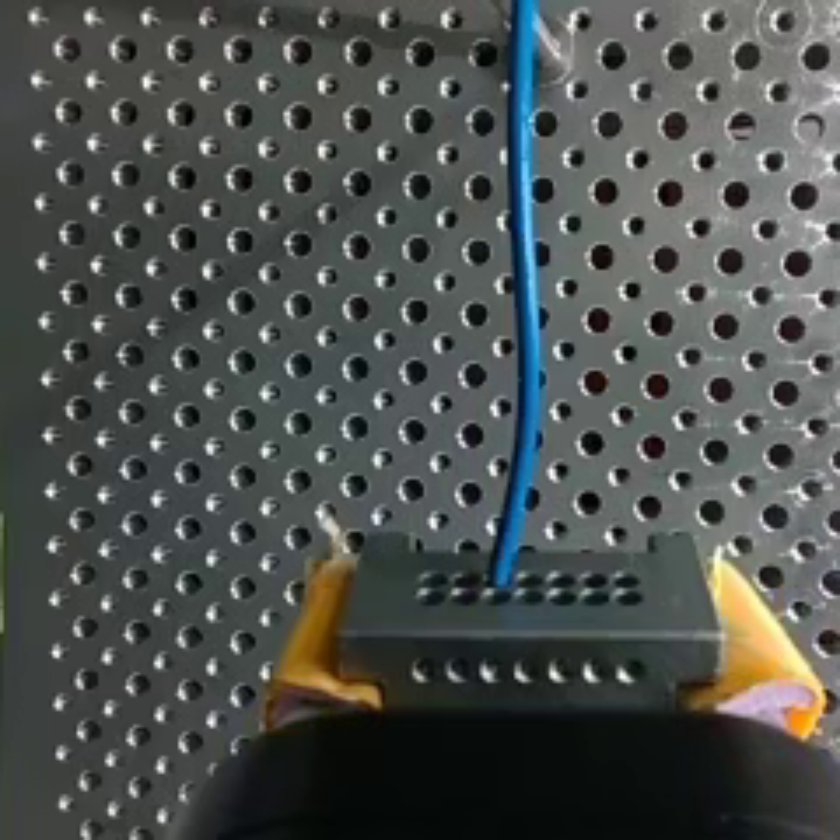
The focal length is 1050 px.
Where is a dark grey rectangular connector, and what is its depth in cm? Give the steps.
Location: (589, 638)
Edges: (344, 623), (719, 623)
Apparent size = 719 - 344 = 375 px
Actual size ~ 4.0 cm
Distance from the camera = focal length * actual size / apparent size = 1050 * 4.0 / 375 = 11.2 cm
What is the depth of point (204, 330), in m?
0.36
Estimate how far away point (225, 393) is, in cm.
36.1
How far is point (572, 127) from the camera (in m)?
0.33
